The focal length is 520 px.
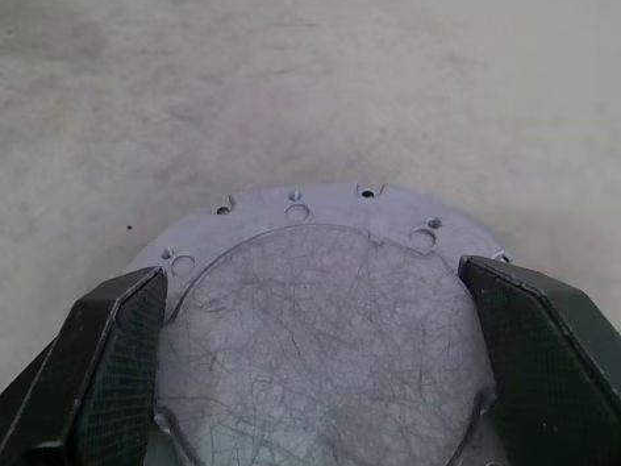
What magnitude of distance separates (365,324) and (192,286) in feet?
0.11

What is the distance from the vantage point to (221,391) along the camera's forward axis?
0.09 m

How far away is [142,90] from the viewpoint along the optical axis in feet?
0.58

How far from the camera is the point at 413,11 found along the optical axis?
0.20 meters

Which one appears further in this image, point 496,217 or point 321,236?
point 496,217

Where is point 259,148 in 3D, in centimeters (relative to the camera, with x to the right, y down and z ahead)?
(-1.6, -2.6, 16.2)

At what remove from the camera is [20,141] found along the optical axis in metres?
0.16

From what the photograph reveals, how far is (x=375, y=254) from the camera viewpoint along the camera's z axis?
105 millimetres

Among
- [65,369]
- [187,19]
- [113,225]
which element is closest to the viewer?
[65,369]

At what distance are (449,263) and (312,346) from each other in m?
0.04

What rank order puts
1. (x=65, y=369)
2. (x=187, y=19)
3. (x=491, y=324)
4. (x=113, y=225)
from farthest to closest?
(x=187, y=19), (x=113, y=225), (x=491, y=324), (x=65, y=369)

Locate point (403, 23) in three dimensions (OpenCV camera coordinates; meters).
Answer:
(0.034, -0.078, 0.197)

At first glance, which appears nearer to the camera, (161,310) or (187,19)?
(161,310)

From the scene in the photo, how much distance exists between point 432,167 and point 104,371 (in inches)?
4.65

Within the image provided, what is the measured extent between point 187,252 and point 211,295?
15 millimetres

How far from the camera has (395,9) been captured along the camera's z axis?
0.20 metres

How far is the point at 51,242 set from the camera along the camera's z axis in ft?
0.46

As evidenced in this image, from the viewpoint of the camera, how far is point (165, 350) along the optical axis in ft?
0.30

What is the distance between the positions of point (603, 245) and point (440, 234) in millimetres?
55

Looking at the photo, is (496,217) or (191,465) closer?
(191,465)

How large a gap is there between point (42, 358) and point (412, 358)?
5.9cm

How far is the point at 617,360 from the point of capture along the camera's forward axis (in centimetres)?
6.6

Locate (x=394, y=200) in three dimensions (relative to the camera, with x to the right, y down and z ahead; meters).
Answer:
(0.018, -0.007, 0.117)
